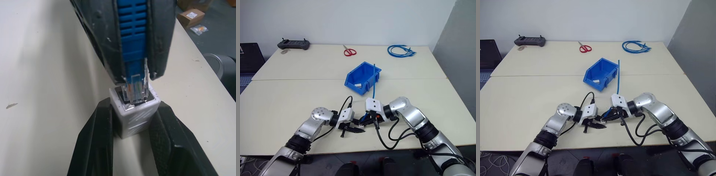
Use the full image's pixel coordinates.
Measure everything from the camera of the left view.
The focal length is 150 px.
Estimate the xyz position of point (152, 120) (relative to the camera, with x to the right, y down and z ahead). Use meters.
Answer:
(0.019, 0.018, 0.081)

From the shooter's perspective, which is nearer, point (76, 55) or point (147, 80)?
point (147, 80)

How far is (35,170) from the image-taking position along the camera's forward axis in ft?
0.267

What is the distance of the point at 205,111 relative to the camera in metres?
0.107

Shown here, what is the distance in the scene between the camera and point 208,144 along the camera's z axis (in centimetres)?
9.3

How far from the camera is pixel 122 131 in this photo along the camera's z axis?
0.080 metres

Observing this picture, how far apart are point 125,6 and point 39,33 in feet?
0.450

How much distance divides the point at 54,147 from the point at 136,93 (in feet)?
0.206

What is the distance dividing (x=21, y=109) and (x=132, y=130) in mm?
79

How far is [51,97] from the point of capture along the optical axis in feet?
0.352

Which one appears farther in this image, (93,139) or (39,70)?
(39,70)

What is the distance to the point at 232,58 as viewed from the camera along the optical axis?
0.922ft

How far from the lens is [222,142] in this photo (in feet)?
0.310

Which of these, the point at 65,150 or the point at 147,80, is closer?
the point at 147,80

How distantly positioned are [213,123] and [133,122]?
0.066m

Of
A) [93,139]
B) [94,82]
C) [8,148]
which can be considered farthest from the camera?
[94,82]

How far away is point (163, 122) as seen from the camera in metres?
0.068

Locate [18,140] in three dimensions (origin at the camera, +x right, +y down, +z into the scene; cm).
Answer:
(-6.2, 3.3, 9.0)

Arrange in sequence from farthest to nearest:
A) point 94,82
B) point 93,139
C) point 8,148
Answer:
point 94,82 > point 8,148 > point 93,139

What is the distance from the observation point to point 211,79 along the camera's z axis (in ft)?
0.414

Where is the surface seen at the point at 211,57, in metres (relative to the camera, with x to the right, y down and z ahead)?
(0.181, -0.062, 0.280)

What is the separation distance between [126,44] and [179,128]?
44mm

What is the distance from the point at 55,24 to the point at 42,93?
0.298 feet
